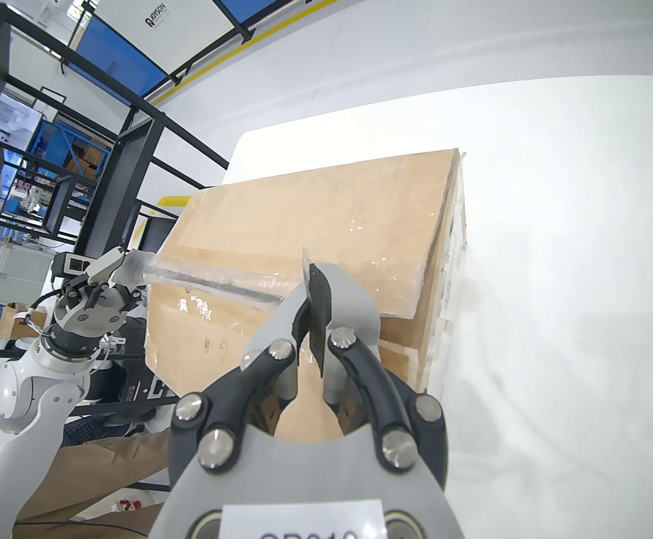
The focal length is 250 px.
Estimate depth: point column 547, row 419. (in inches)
Roughly 8 inches.
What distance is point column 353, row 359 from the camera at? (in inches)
Roughly 3 inches.
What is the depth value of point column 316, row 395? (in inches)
Roughly 6 inches.
